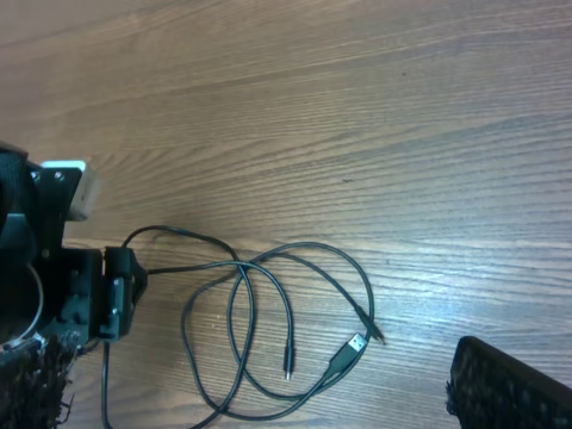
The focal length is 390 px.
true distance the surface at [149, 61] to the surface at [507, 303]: 0.540 metres
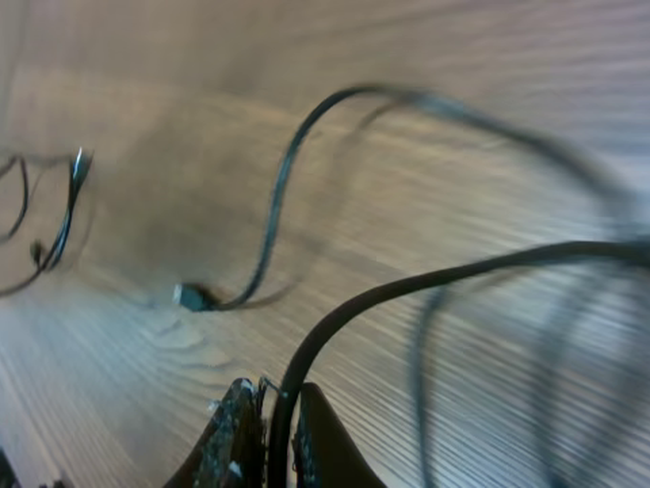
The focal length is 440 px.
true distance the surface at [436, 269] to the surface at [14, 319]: 0.493 metres
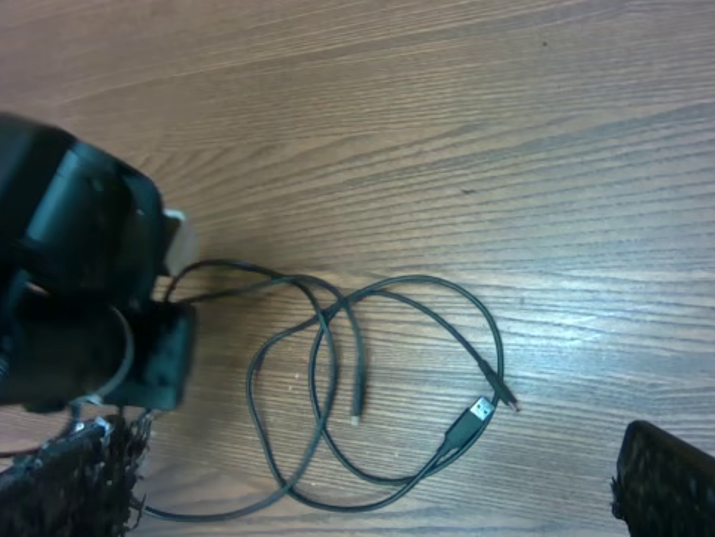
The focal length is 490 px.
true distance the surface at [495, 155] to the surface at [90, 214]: 0.275 metres
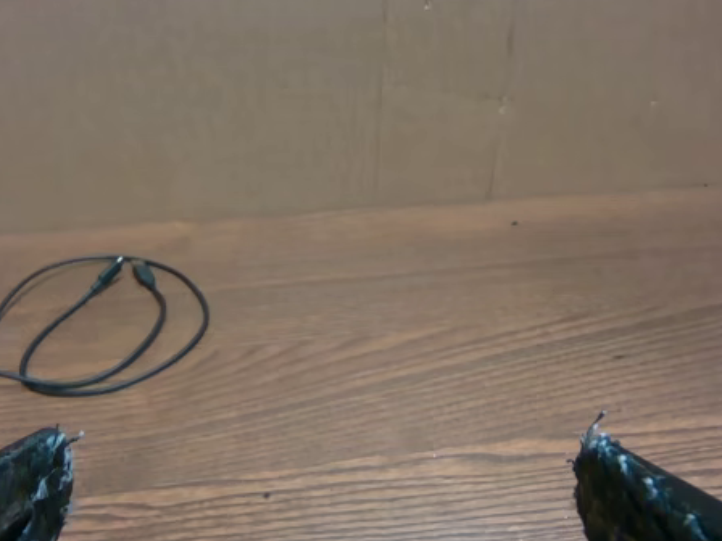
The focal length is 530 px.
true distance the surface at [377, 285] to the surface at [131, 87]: 0.328 metres
